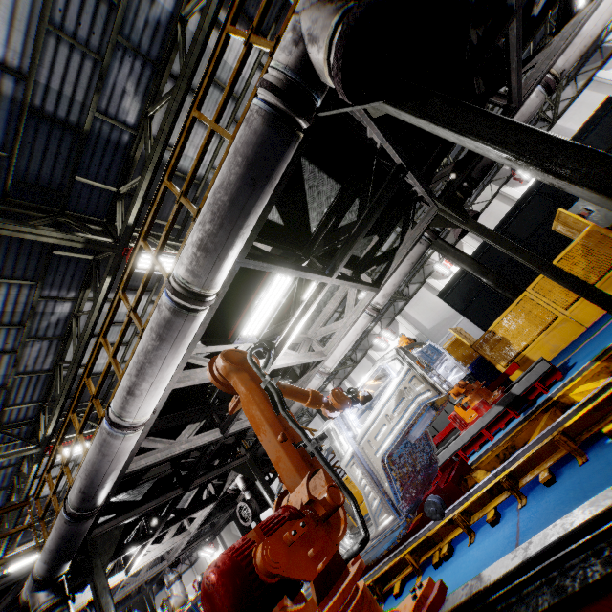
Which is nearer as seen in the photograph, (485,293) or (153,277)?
(153,277)

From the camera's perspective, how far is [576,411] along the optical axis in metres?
2.75

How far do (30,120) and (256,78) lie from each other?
5034 millimetres

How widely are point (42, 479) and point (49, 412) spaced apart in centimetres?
474

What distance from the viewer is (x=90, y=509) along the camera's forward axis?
4.43m

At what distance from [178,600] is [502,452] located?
12.7 m

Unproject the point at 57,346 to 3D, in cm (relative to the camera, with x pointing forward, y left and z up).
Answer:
(912, 740, -121)

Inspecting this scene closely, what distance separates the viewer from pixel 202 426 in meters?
6.75

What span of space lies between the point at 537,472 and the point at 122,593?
41.5ft

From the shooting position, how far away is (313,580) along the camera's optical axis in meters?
1.42

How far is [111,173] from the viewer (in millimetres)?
7156

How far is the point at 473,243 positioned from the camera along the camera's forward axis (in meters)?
23.0

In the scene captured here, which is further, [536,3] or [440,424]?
[440,424]

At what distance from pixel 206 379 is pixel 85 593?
8.00m

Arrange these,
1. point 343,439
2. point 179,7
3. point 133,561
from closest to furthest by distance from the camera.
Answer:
point 343,439 → point 179,7 → point 133,561

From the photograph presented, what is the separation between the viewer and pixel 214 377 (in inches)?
91.7

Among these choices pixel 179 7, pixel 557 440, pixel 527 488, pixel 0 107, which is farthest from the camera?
pixel 179 7

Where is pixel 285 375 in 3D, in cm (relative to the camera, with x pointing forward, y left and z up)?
(796, 53, -180)

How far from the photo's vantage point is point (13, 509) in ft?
22.2

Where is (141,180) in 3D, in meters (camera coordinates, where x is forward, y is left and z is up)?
(6.70, 3.61, 2.75)

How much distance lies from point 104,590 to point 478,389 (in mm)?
7472

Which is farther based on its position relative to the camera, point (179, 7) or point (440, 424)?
point (440, 424)

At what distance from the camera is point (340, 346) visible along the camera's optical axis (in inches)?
286
